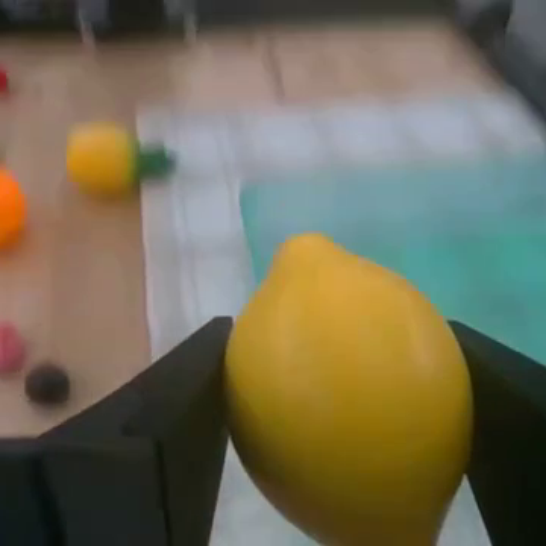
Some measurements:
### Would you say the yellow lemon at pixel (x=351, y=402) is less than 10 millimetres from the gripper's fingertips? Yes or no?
No.

